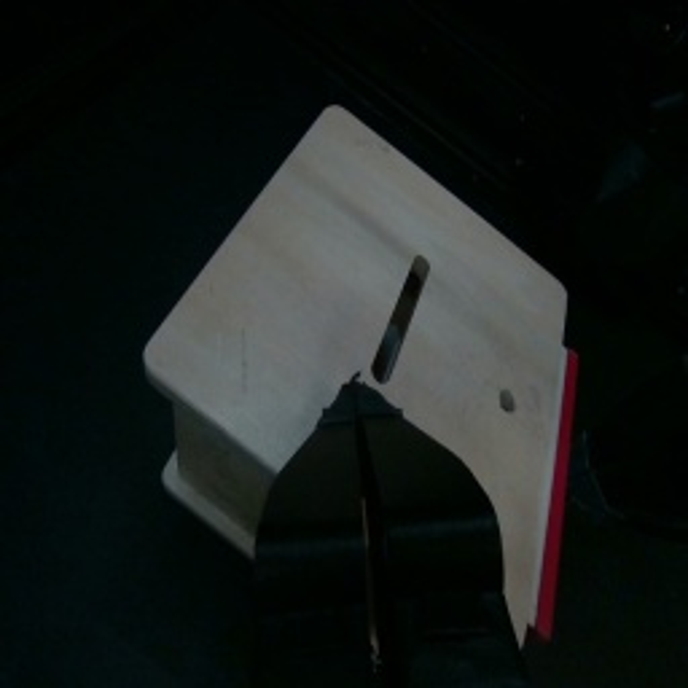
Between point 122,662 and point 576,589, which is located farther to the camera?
point 576,589

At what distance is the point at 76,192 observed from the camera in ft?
0.90

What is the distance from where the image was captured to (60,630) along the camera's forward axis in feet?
0.61

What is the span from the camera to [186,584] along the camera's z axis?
0.685ft

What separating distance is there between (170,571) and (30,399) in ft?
0.33

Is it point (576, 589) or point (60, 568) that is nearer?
point (60, 568)

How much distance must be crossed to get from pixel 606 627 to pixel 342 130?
293 millimetres

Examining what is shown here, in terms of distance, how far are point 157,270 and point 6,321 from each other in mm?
81

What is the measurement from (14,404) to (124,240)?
0.315ft

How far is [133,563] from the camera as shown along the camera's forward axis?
0.20 m

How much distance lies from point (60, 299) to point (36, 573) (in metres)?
0.11

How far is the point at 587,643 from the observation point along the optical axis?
271 mm

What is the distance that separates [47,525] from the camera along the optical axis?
201 millimetres

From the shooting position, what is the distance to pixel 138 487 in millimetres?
218

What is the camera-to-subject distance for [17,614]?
18.5 centimetres

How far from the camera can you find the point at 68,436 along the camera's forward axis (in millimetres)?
217

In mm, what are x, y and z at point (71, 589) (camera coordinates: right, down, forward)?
(-127, 85, 194)

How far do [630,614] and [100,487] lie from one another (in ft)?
1.12

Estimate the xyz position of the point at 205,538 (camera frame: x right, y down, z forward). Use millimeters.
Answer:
(-73, 75, 219)

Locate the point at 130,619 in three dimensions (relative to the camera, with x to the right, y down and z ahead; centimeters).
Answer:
(-10.1, 9.6, 19.6)
